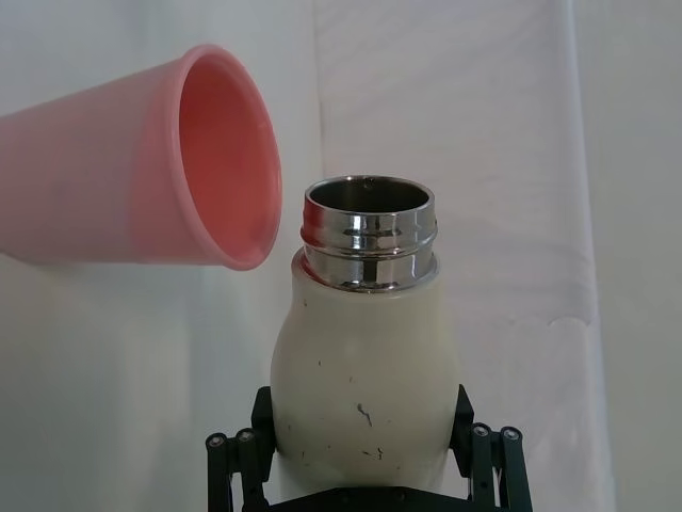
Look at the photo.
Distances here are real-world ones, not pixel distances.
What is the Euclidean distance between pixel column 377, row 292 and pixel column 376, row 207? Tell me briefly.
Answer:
3.9 cm or so.
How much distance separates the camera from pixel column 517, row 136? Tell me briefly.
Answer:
46.3 cm or so.
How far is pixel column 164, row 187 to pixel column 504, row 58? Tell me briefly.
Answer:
About 47.5 cm.
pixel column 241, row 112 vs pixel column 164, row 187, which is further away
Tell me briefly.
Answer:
Farther: pixel column 241, row 112
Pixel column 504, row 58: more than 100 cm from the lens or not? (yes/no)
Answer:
No.
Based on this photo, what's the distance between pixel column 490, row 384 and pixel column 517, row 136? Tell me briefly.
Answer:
About 27.9 cm apart.
